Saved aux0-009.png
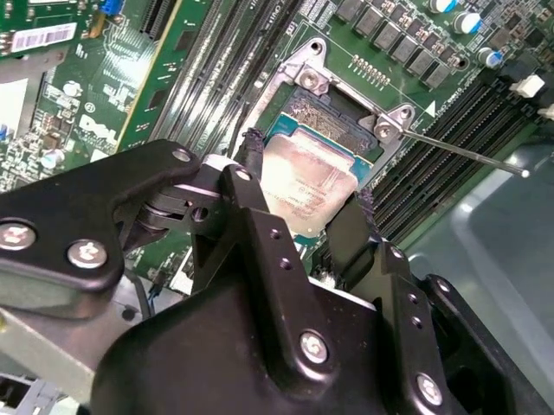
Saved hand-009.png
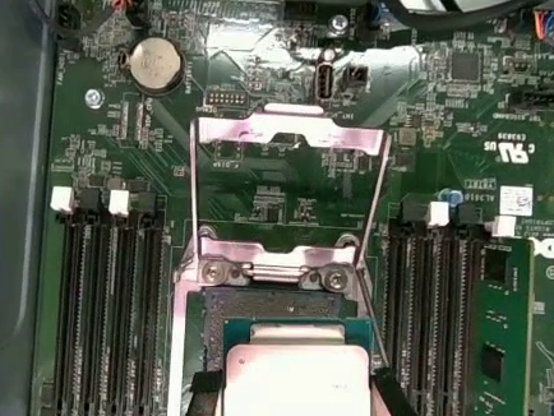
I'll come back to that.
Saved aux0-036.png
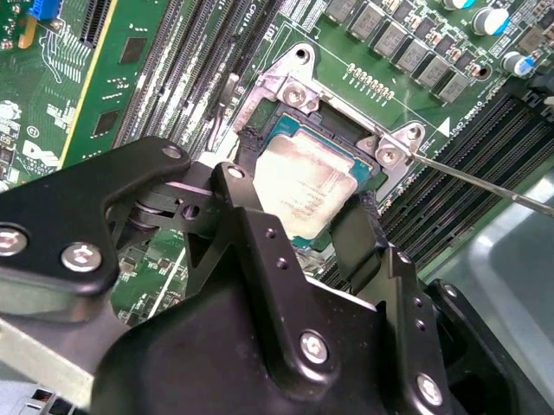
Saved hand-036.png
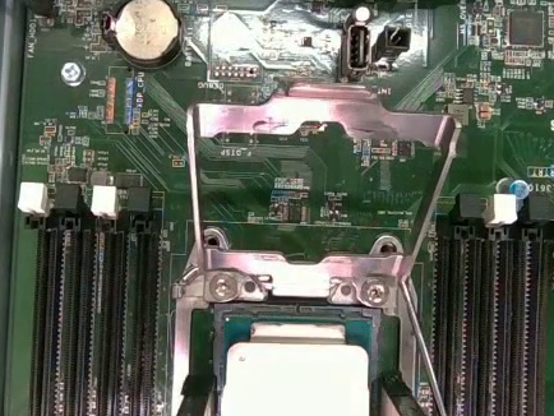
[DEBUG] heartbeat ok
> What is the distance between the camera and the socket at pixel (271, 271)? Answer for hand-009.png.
7.6 inches.
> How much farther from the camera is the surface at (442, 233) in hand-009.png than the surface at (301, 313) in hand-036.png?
1.3 inches.
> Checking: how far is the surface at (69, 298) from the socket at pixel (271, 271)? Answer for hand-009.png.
3.0 inches.
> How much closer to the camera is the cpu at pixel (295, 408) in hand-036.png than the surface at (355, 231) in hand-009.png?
1.9 inches.
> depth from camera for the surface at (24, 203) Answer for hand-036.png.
5.5 inches.
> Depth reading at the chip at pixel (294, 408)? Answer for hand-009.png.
5.9 inches.
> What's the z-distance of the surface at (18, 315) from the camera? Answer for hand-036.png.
6.2 inches.
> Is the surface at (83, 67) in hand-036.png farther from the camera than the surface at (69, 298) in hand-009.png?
No.
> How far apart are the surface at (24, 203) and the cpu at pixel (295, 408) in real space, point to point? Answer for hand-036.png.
3.8 inches.
